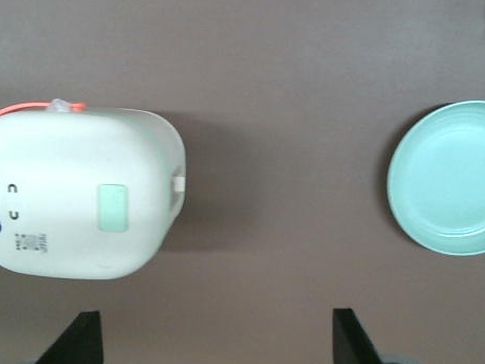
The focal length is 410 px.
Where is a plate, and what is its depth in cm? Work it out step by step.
Position in the image: (469, 178)
Edge pixels: (470, 101), (470, 255)
Apparent span = 255 − 101 = 154 px
Actual span ≈ 20.0 cm
Distance = focal length × actual span ÷ apparent span = 410 × 20.0 ÷ 154 = 53.2 cm
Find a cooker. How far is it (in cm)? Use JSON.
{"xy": [74, 194], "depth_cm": 36.6}
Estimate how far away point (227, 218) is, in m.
0.558
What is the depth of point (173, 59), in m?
0.523
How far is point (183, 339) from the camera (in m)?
0.596
